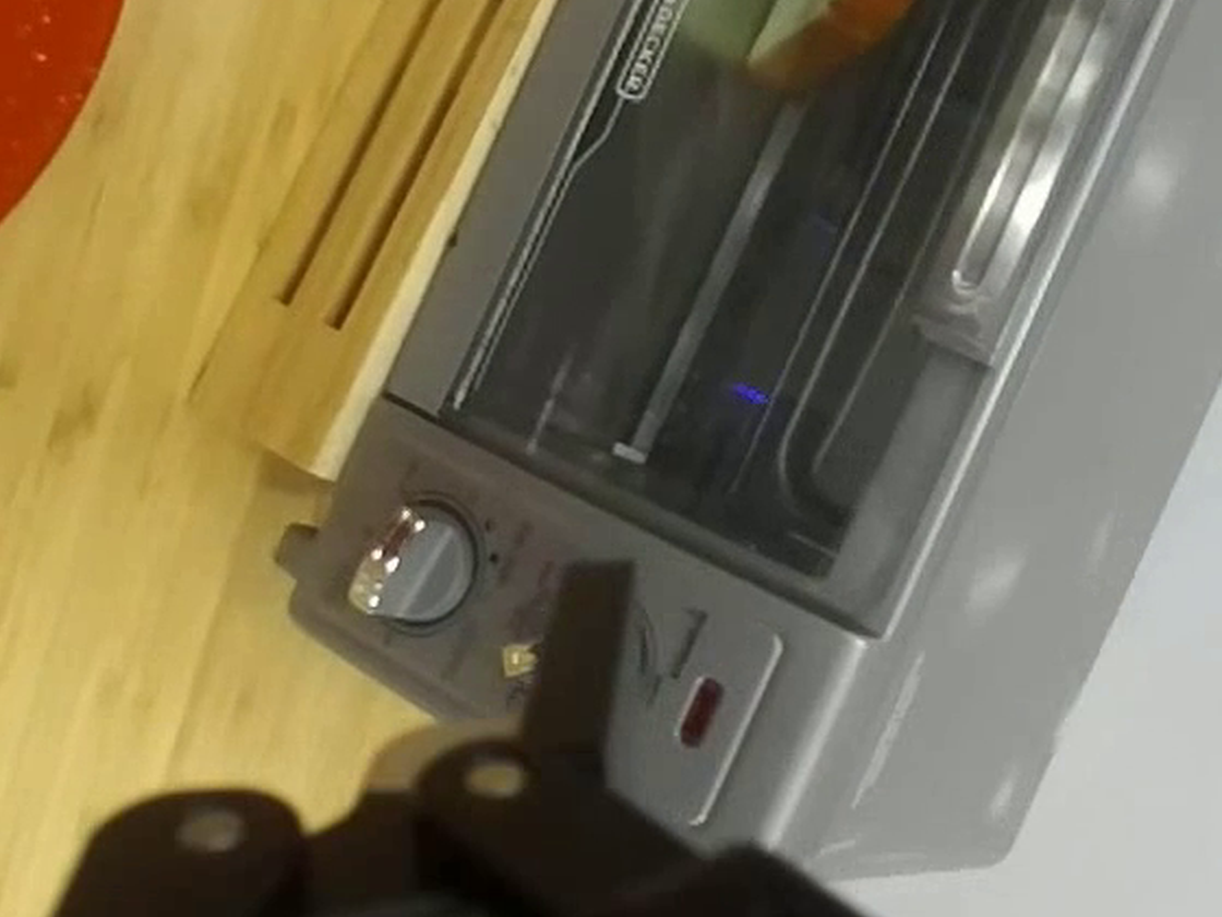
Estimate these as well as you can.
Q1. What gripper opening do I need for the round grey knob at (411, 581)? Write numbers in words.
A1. Three centimetres

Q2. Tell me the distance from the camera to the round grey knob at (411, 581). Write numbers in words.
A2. Forty-eight centimetres

